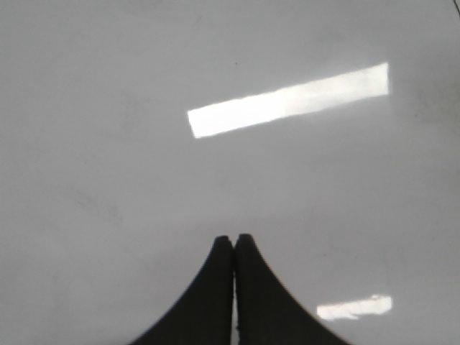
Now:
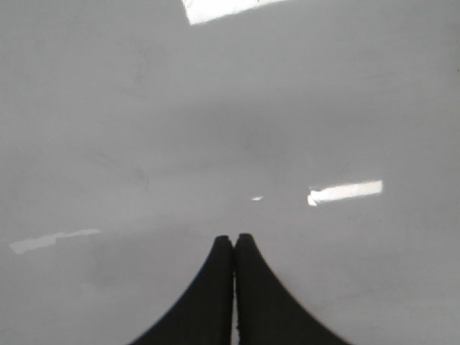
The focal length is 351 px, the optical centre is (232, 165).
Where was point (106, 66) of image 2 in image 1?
[99, 113]
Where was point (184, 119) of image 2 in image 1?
[165, 158]
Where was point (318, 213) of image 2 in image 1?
[293, 249]
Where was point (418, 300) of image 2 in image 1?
out of view
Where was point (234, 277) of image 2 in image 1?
on the gripper
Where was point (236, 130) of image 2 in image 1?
[214, 167]
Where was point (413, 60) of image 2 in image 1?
[375, 106]
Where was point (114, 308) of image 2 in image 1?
out of view
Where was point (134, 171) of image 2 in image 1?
[112, 207]
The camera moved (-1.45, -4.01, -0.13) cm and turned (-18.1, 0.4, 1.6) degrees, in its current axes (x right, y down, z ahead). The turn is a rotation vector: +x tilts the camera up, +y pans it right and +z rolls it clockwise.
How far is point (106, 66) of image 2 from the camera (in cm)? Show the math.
Same point in image 1: (99, 113)
Lens distortion: small
With the camera's turn undone = (99, 113) rotated by (18.1, -0.4, -1.6) degrees = (79, -6)
Disparity in y = -6 - 66 = -72 px
Pixels from centre = -6 - 165 = -171 px
Depth = (focal length × move down - pixels from centre × move ahead) / disparity = (351 × (-4.01) - (-171) × (-0.13)) / (-72) = (-1407.51 - 22.23) / (-72) = -1429.74 / (-72) = 19.9 cm
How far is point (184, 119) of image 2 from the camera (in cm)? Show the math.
Same point in image 1: (165, 158)
Lens distortion: small
With the camera's turn undone = (165, 158) rotated by (18.1, -0.4, -1.6) degrees = (157, 44)
Disparity in y = 44 - 119 = -75 px
Pixels from centre = 44 - 165 = -121 px
Depth = (focal length × move down - pixels from centre × move ahead) / disparity = (351 × (-4.01) - (-121) × (-0.13)) / (-75) = (-1407.51 - 15.73) / (-75) = -1423.24 / (-75) = 19.0 cm
